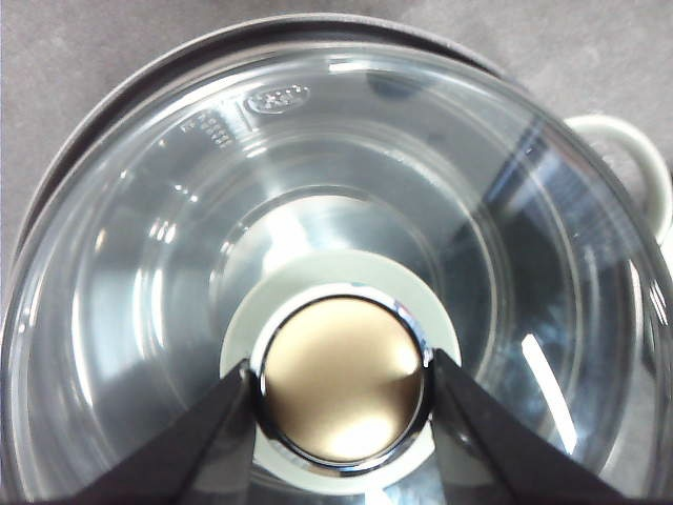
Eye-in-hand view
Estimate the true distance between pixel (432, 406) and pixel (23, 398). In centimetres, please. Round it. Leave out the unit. 15
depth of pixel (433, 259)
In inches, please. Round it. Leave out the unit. 11
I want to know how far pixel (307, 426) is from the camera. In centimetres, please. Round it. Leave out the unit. 12
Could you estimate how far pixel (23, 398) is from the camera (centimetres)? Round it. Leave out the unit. 17
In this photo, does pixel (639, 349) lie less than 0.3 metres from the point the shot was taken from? yes
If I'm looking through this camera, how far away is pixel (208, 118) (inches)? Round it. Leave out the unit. 8
